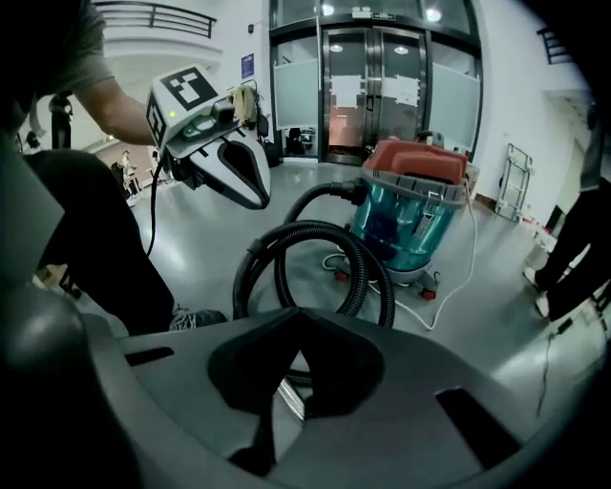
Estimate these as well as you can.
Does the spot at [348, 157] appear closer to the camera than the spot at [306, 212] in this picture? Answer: No.
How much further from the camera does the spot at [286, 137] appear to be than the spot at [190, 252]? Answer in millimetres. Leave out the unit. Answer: 1866
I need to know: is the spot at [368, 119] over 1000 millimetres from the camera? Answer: Yes.
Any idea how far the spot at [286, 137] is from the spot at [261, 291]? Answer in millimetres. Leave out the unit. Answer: 2964
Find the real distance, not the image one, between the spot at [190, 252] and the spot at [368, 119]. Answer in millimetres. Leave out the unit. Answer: 2810
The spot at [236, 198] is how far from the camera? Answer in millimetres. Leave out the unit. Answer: 159
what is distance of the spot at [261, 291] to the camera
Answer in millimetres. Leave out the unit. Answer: 468
